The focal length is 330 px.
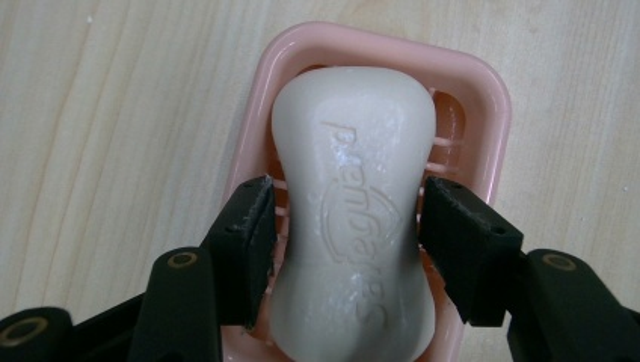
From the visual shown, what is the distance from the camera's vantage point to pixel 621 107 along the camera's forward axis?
134 millimetres

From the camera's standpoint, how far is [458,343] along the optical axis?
103 millimetres

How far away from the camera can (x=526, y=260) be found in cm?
6.7

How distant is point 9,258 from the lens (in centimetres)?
14.1

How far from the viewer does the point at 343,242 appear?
77mm

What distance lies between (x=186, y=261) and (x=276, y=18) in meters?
0.114

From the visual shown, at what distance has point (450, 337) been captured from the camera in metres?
0.101

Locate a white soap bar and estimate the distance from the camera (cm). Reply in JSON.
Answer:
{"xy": [355, 204], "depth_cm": 7.7}

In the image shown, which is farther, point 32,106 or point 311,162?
point 32,106

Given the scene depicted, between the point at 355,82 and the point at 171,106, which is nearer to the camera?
the point at 355,82

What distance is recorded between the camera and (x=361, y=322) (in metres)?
0.077

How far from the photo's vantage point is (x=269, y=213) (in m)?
0.085

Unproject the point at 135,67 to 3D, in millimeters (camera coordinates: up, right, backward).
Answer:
(50, -81, -142)

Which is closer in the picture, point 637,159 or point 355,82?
point 355,82

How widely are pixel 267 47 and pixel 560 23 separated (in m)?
0.123

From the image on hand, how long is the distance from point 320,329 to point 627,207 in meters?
0.140

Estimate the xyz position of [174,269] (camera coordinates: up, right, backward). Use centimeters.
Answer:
(-1.7, -2.8, -6.4)
